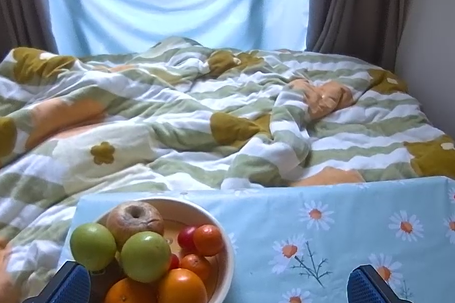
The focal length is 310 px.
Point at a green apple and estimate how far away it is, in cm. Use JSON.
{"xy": [144, 254], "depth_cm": 29.6}
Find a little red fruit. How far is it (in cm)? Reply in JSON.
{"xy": [186, 235], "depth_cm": 37.7}
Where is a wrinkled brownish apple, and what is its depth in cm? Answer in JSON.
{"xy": [130, 217], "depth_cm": 35.5}
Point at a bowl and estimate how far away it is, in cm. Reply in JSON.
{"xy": [178, 213], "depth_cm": 41.4}
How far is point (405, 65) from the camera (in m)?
1.212
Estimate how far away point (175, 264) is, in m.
0.346
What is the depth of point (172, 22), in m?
1.407
